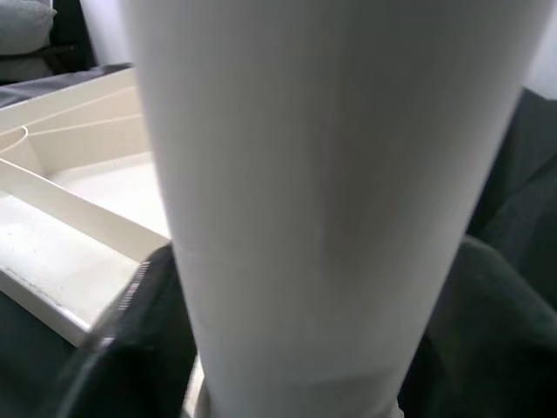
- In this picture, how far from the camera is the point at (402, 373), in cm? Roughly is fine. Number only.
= 7
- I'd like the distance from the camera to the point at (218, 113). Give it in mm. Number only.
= 49
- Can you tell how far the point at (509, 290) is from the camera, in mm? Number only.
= 63
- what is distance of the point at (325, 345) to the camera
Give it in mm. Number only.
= 56
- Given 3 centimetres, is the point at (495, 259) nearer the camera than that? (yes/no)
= No
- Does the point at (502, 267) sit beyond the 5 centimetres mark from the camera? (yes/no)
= Yes
